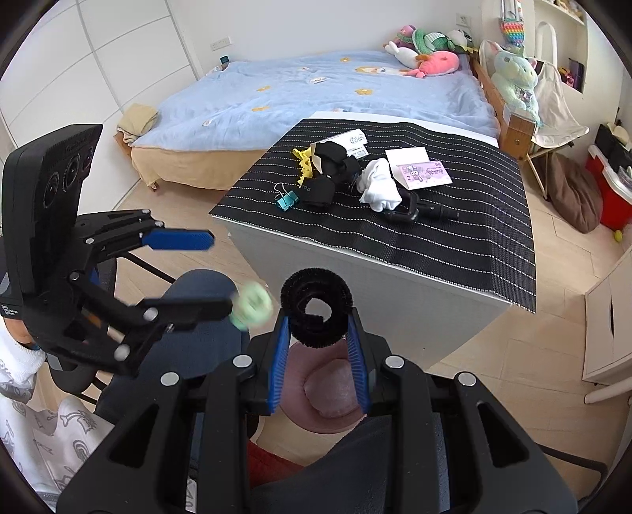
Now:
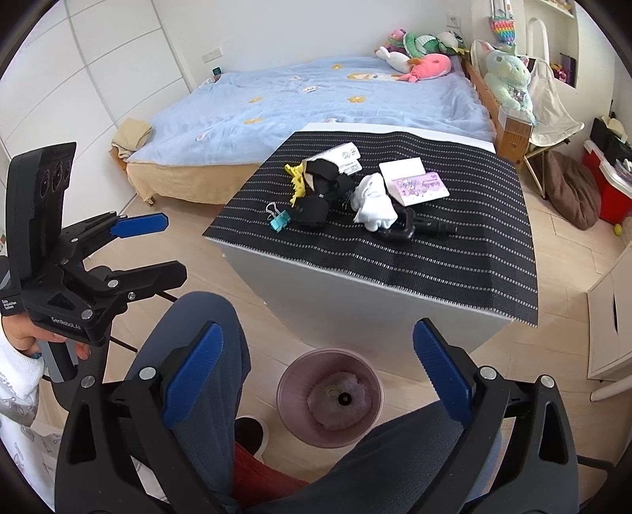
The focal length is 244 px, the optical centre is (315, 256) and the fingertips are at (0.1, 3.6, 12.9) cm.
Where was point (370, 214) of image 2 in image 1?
[376, 195]
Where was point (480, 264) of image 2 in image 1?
[480, 249]
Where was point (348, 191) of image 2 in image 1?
[355, 174]
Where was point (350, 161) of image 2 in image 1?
[357, 146]
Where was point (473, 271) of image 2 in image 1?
[474, 255]
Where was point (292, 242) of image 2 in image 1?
[299, 221]
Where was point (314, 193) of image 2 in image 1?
[322, 175]
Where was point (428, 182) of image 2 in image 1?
[432, 169]
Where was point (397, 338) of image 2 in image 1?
[396, 321]
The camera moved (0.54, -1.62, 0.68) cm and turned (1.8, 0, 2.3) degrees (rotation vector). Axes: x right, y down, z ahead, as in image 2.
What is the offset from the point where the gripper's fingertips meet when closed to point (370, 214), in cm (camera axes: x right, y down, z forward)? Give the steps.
Match in image 1: (376, 195)
Lens distortion: too large to triangulate
Estimated depth ≈ 23.1 cm
Right of the camera ≈ 5.3 cm
Down from the camera ≈ -4.1 cm
Offset = (right, down, depth) - fingertips = (5.3, -4.1, 23.1) - (0.1, 3.6, 12.9) = (5.2, -7.7, 10.2) cm
If I closed now, would that point be between the fingertips? no
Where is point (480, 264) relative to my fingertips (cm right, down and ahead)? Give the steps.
Match in image 1: (480, 249)
Lens distortion: too large to triangulate
Estimated depth ≈ 20.5 cm
Right of the camera ≈ 16.6 cm
Down from the camera ≈ 0.8 cm
Offset = (right, down, depth) - fingertips = (16.6, 0.8, 20.5) - (0.1, 3.6, 12.9) = (16.5, -2.8, 7.6) cm
If I closed now, would that point be between the fingertips? no
